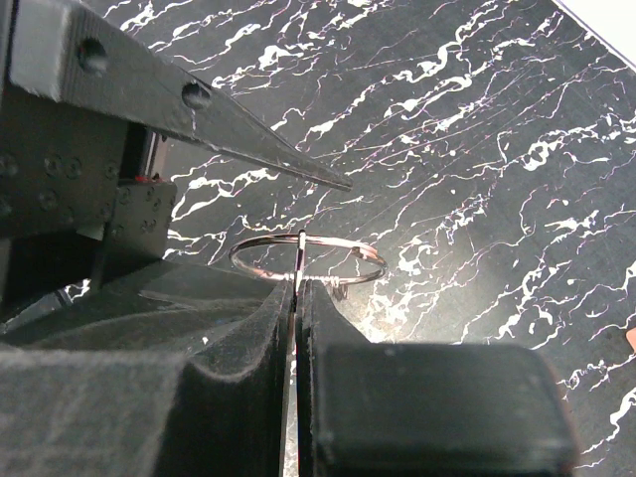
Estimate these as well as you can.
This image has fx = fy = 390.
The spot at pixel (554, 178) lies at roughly 17.5 inches from the camera.
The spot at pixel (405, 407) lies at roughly 1.2 inches from the camera.
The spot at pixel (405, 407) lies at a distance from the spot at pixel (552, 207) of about 18.9 inches.
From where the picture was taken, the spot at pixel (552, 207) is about 17.1 inches away.
